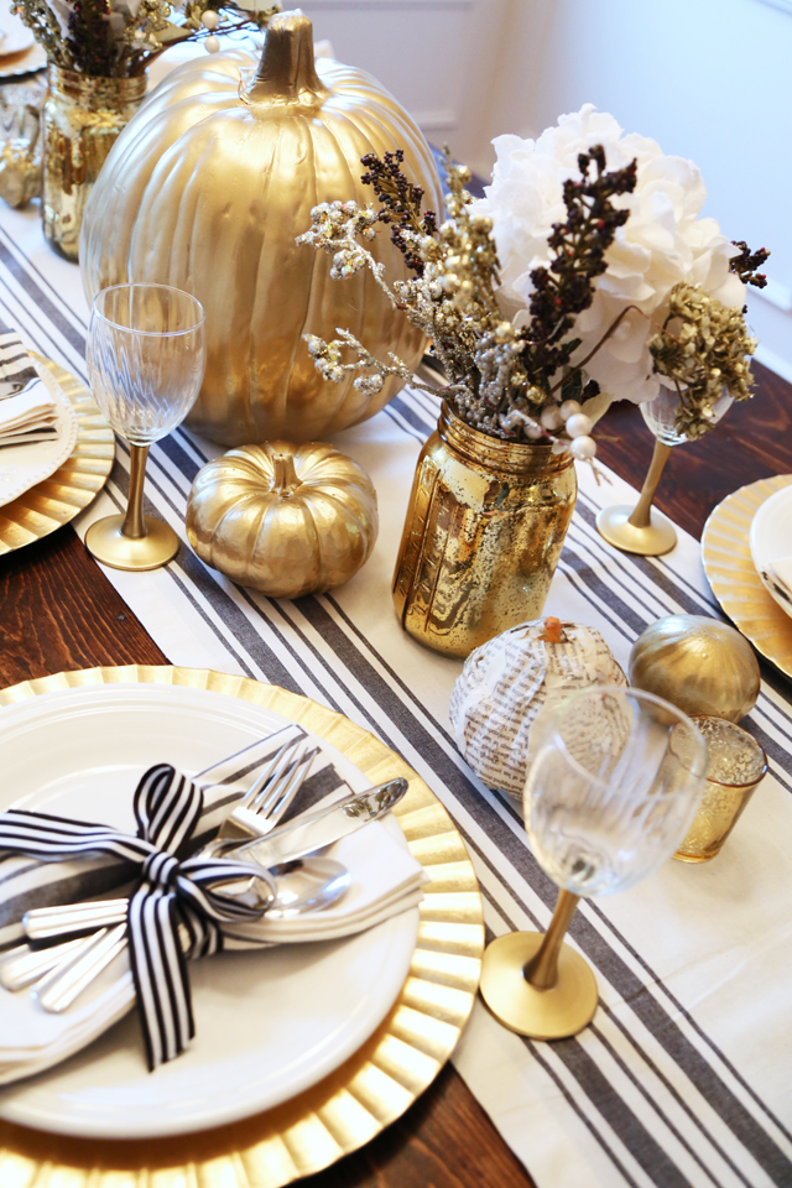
1. What's the distance to the gold mercury glass mason jar located at column 480, row 535 from the camera position? Answer in inches.
34.1 inches
2. is the gold mercury glass mason jar located at column 480, row 535 over 7 inches wide
no
3. From the camera's point of view, is the large gold pumpkin located at column 246, row 224 or the dried flower arrangement located at column 553, row 287 farther away?
the large gold pumpkin
4. Does the large gold pumpkin located at column 246, row 224 measure wider than 20 inches across?
no
5. If I drew a straight line from the gold mercury glass mason jar located at column 480, row 535 to the silver fork located at column 233, row 828, how long would it be? Answer in inches.
9.4 inches
